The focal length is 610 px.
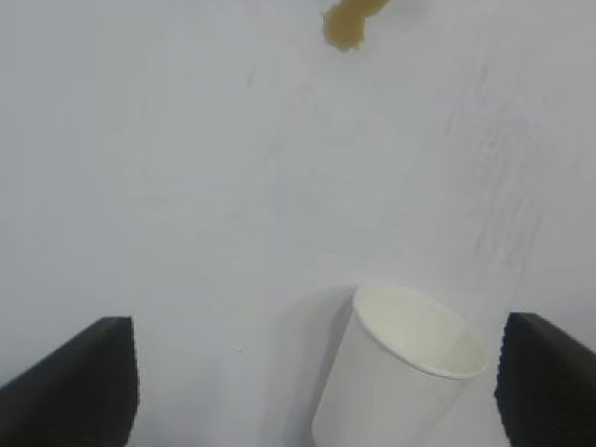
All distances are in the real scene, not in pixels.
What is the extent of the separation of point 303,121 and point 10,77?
0.17 metres

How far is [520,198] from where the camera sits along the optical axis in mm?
321

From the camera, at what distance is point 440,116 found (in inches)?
12.66

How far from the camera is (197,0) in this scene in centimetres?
33.3

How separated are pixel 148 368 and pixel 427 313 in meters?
0.17

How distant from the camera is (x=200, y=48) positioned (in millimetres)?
338

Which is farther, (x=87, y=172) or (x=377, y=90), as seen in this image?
(x=87, y=172)

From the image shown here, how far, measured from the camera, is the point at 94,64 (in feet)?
1.15

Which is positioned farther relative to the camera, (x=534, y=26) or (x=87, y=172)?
(x=87, y=172)

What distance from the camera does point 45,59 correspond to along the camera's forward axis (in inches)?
13.92

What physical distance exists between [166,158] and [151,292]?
8.1cm

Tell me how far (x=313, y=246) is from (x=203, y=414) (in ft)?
0.41

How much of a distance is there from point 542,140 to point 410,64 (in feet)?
0.26

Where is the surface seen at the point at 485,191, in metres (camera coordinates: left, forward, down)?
(-0.100, 0.324, -0.017)

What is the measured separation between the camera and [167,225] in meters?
0.36

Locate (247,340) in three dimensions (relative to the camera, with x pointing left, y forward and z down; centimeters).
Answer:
(3.0, 36.4, 6.9)

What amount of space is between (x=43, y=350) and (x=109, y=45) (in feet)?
0.62

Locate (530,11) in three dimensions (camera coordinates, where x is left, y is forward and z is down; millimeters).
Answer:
(-118, 305, -108)

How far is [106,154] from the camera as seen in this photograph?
35.8 centimetres

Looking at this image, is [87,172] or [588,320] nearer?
[588,320]

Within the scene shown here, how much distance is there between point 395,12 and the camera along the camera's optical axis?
1.039 ft
